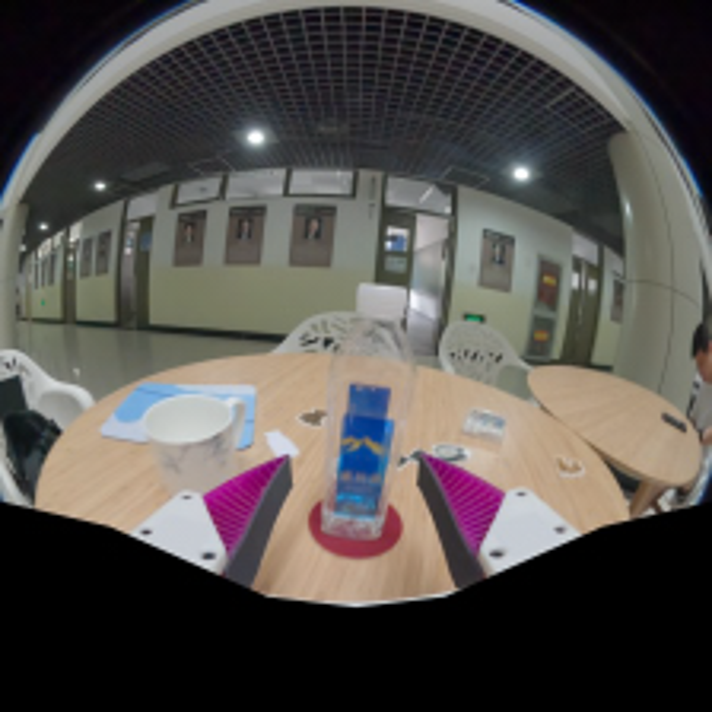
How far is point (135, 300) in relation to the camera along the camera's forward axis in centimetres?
367.1

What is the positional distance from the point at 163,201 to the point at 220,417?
4994 millimetres

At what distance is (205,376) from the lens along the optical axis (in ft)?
1.816

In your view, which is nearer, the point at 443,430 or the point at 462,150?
the point at 443,430

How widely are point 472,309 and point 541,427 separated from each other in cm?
376.1

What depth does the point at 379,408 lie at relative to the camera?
17.8 cm

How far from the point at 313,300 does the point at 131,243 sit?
3.626 meters

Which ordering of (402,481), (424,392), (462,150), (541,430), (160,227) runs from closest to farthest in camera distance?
(402,481) < (541,430) < (424,392) < (462,150) < (160,227)

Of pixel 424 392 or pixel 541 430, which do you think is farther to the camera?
pixel 424 392

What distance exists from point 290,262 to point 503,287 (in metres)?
3.171

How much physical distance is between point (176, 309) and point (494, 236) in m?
5.079

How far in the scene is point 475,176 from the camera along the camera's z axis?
2.826 meters

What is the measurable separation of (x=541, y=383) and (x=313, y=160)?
357.1cm

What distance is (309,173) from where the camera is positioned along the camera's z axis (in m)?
3.289

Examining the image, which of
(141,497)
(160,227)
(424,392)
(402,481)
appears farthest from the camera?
(160,227)

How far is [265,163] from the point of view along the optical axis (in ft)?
9.522

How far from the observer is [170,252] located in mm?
3491

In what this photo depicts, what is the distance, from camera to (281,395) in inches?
20.30

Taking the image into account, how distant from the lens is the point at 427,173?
3.061 m

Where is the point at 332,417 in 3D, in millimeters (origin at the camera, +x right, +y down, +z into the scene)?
(-17, 43, 187)

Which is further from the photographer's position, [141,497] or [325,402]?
[325,402]

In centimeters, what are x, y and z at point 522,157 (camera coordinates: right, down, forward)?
(175.5, -208.4, 192.5)

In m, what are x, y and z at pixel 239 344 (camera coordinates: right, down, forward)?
(-1.627, -0.140, 3.653)
